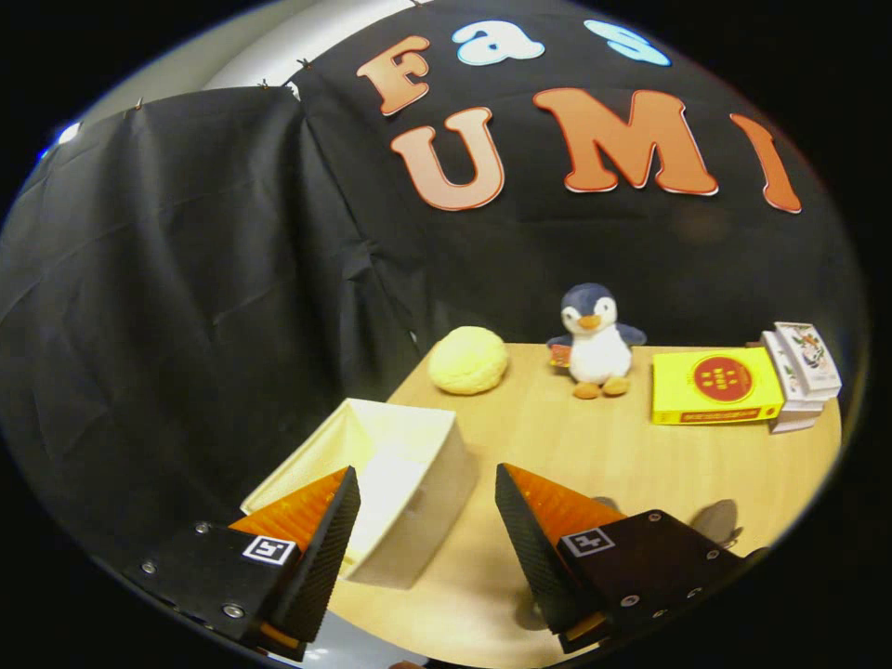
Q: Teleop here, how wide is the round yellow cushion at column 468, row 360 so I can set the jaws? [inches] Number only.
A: 7.1
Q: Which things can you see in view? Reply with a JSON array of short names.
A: ["plush penguin", "round yellow object", "open cream bin", "yellow box with red circle", "white boxes with printed pictures", "wooden table", "black cloth backdrop", "large wall letters", "gripper fingers"]
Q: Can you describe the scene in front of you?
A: My two gripper fingers, with orange inner parts and black-and-white markers, reach over a light wooden table. On the table are an open cream-coloured bin and several other items, including a soft toy and some boxes. Behind it hangs a black cloth backdrop decorated with large letters.
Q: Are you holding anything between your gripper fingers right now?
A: No, my gripper fingers are open with nothing held between them.
